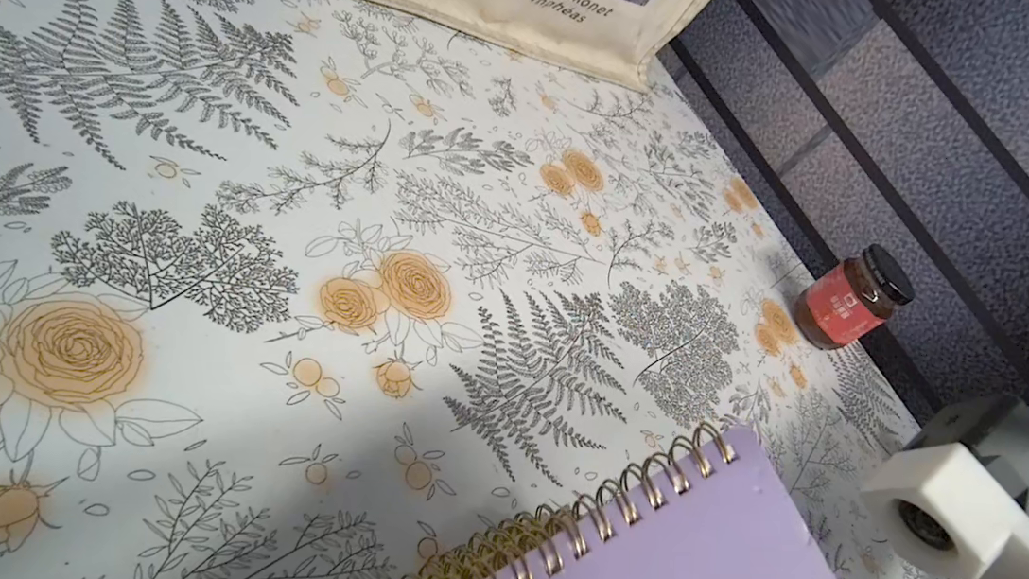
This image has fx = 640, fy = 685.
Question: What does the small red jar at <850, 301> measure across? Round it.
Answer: Probably around 6 cm.

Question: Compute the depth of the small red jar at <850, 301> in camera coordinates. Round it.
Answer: It's about 55 cm away.

